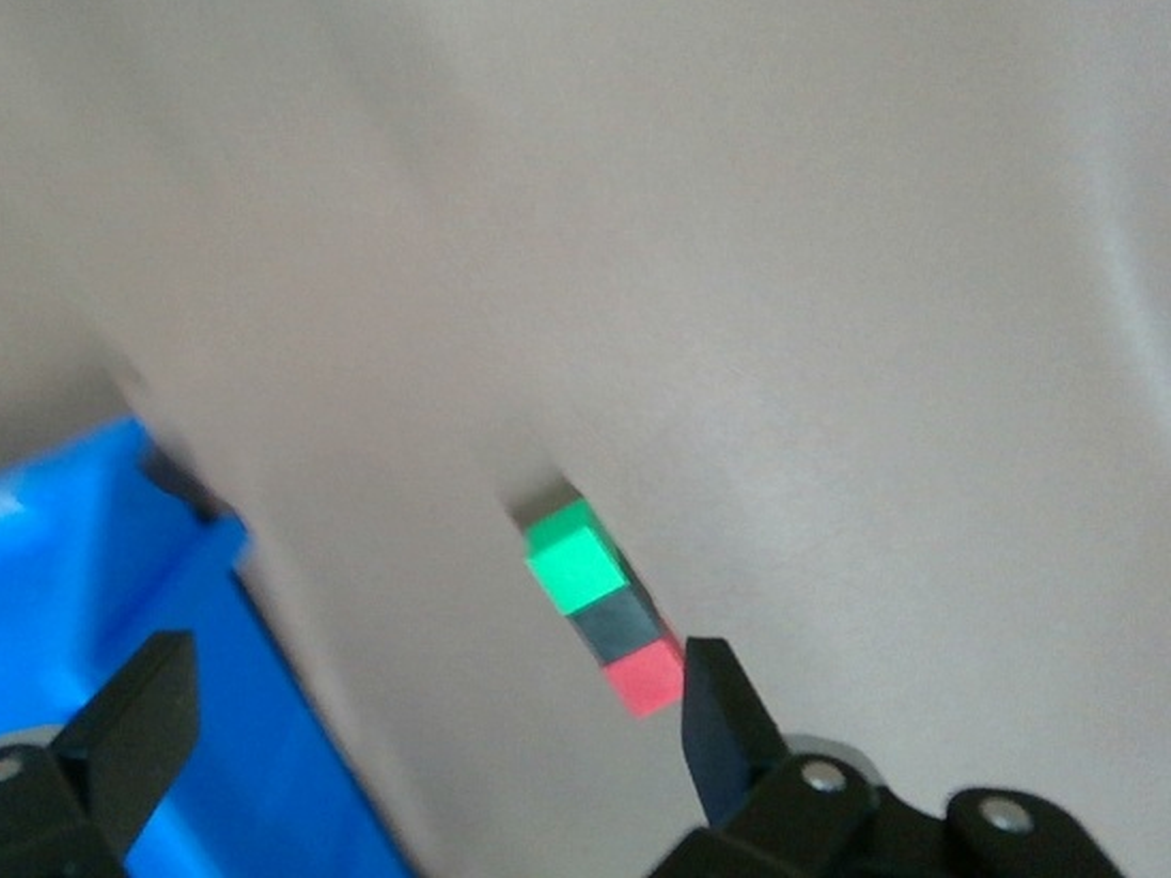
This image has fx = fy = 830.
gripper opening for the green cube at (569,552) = 0.04 metres
